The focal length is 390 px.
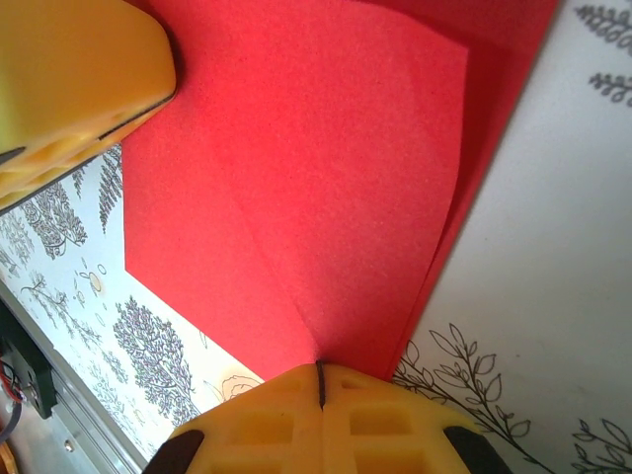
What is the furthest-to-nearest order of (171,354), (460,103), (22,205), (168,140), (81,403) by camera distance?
(81,403) > (22,205) > (171,354) > (168,140) > (460,103)

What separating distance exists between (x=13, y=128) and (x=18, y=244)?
203mm

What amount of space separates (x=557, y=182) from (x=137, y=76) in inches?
3.06

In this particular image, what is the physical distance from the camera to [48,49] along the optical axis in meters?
0.06

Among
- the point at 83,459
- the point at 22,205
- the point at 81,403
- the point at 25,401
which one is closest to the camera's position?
the point at 22,205

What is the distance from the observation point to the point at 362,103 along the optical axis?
64mm

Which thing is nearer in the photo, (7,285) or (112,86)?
(112,86)

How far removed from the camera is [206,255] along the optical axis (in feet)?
0.35

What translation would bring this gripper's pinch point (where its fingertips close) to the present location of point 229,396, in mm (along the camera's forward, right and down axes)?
(33, -30, 17)

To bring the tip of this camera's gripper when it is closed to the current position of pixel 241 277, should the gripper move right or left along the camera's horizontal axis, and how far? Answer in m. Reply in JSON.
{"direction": "left", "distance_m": 0.021}

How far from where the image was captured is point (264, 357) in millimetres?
106

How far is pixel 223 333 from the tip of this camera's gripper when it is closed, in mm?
37

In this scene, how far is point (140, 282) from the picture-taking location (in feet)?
0.45

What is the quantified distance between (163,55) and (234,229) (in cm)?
4.1

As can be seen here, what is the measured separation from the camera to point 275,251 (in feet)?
0.29

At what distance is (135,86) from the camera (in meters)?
0.08

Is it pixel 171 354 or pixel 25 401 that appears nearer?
pixel 171 354

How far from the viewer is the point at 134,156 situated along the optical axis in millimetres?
110

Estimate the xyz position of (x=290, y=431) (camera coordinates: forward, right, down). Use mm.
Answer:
(70, -5, 35)

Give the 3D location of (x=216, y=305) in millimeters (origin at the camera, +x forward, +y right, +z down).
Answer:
(111, -29, 20)

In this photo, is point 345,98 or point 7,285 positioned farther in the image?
point 7,285

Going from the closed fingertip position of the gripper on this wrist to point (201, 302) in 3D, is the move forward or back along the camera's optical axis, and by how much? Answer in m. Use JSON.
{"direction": "forward", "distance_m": 0.022}

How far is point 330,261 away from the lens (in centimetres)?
8.0

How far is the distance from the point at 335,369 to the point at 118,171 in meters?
0.09

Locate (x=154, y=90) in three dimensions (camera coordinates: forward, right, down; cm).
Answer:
(8.1, -3.5, -3.1)

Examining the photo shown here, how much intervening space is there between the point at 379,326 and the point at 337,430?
0.02 meters

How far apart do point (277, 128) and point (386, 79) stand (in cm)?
2.5
